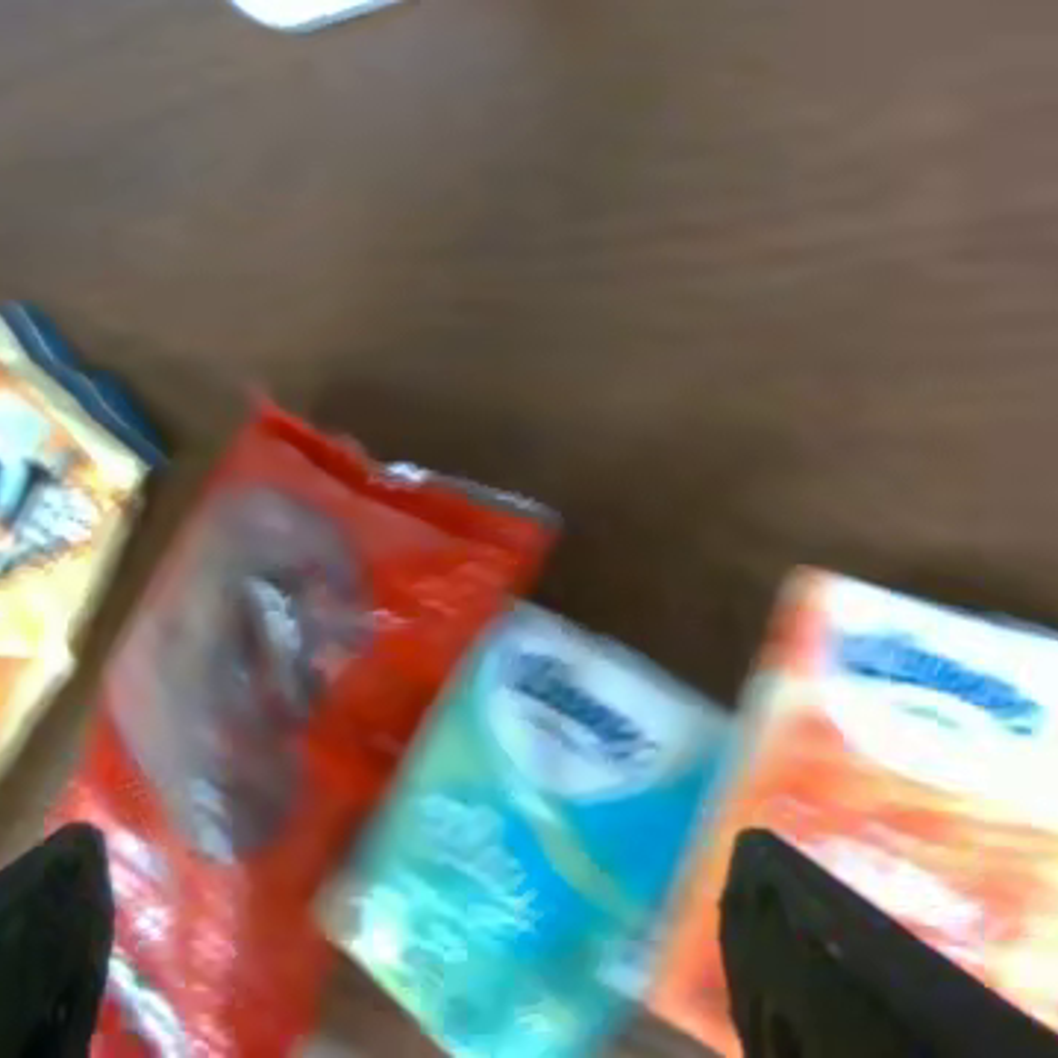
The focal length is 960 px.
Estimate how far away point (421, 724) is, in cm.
18.1
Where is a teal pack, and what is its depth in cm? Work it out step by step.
Pixel: (524, 809)
Opposite edges: (400, 771), (660, 920)
Span in pixels = √((660 − 400)² + (920 − 771)²) = 300 px
True span ≈ 5.3 cm
Distance = focal length × true span ÷ span in pixels = 960 × 5.3 ÷ 300 = 17.0 cm
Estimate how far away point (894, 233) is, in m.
0.19
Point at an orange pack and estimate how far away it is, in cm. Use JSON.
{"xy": [950, 794], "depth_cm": 13.1}
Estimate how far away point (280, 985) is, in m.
0.18
